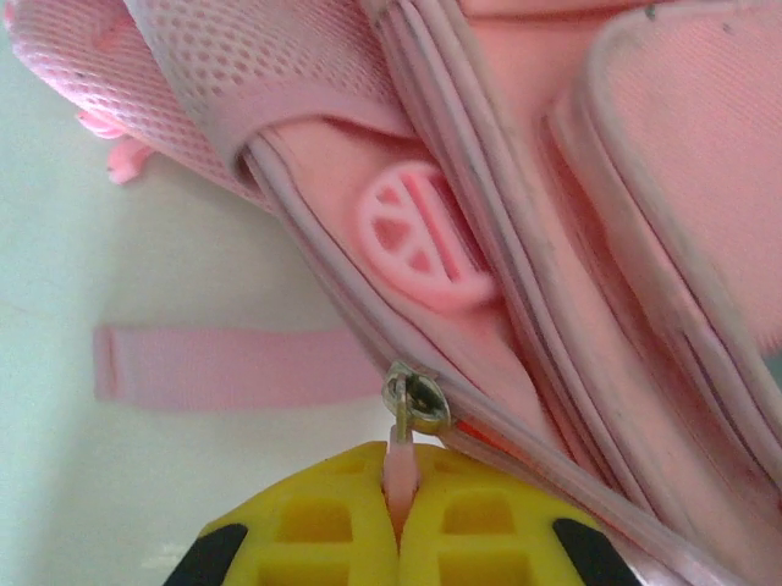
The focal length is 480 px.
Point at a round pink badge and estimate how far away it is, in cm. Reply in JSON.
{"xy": [422, 232], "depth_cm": 9.1}
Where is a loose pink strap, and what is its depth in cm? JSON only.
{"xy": [220, 364], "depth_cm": 18.0}
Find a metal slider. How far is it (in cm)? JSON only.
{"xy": [413, 401], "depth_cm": 7.5}
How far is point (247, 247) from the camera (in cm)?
18.3
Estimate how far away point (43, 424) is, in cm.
16.7
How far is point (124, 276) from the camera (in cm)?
17.4
